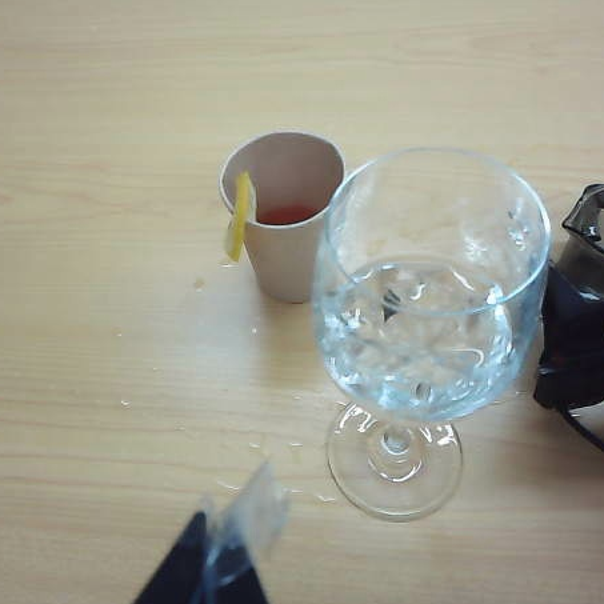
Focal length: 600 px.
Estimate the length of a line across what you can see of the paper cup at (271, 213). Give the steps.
Actual size ≈ 9.3 cm
Edge pixels: (254, 275), (294, 132)
Apparent size = √((294 - 254)² + (275 - 132)²) = 148 px
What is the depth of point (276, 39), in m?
0.57
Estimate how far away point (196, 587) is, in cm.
8.3
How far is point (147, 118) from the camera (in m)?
0.53
